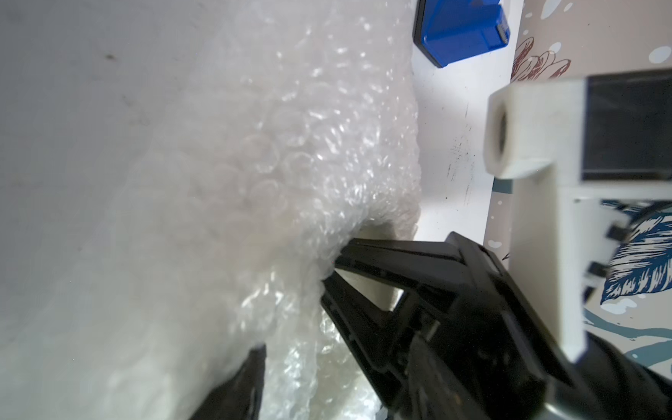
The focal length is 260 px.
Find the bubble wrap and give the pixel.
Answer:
(287, 155)

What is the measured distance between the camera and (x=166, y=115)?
106 mm

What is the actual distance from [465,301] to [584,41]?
2.140 feet

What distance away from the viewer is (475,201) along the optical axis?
474 mm

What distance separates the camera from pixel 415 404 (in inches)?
3.49

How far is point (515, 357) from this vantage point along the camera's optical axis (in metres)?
0.085

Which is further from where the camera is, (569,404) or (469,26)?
(469,26)

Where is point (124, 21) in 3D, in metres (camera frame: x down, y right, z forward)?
(-0.064, -0.077, 0.091)

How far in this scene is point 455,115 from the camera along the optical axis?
33.2cm

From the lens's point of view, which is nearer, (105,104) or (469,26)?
(105,104)

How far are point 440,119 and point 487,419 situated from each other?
295 millimetres

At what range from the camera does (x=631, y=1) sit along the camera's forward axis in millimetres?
429

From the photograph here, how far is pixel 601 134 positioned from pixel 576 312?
54mm

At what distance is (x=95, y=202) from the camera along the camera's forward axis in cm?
9.6

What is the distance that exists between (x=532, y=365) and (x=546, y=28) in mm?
686

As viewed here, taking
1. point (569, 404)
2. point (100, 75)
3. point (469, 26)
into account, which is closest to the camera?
point (569, 404)

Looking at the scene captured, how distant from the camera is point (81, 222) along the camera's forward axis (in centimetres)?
9.5

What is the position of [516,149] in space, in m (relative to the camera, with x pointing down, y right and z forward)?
(-0.019, 0.061, 0.086)
